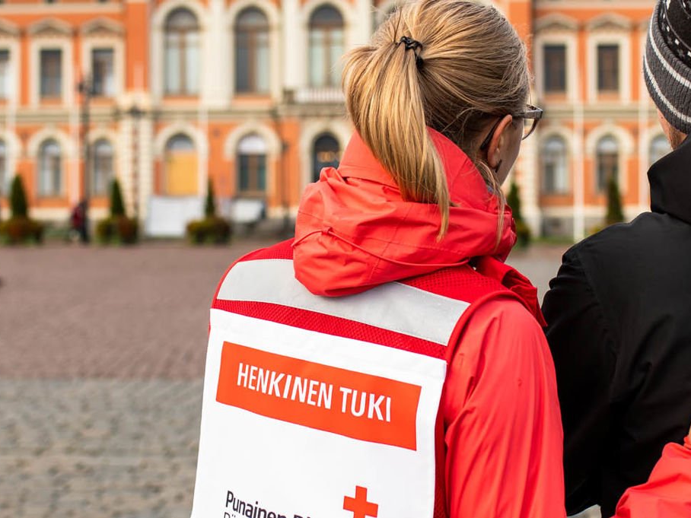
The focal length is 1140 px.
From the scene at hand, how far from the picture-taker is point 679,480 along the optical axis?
57.1 inches

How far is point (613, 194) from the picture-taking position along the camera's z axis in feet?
124

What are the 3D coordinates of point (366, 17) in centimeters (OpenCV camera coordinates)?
(81, -913, 4328)

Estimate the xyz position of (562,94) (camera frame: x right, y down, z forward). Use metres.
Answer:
(8.66, -6.60, 45.02)

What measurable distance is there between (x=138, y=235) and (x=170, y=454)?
34.4m

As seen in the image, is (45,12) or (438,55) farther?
(45,12)

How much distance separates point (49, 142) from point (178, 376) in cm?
4090

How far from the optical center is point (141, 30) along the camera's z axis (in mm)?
45056

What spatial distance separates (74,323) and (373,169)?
11.9 metres

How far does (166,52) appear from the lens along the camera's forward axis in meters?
45.5

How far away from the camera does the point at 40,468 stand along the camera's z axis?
18.1ft

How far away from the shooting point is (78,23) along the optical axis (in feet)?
158

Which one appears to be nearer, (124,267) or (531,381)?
(531,381)

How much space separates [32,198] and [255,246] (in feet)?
49.6

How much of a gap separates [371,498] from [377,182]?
43 centimetres

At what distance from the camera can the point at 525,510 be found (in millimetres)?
1439

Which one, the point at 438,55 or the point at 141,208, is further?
the point at 141,208

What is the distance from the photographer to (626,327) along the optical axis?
1497 mm

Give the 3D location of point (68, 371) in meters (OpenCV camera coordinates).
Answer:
(-2.14, 0.88, 9.15)

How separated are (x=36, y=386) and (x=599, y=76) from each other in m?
39.4

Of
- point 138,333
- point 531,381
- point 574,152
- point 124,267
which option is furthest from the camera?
point 574,152

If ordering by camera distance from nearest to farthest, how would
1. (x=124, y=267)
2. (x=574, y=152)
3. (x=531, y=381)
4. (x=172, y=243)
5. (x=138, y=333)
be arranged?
(x=531, y=381), (x=138, y=333), (x=124, y=267), (x=172, y=243), (x=574, y=152)

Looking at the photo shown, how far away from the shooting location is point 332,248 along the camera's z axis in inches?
60.2
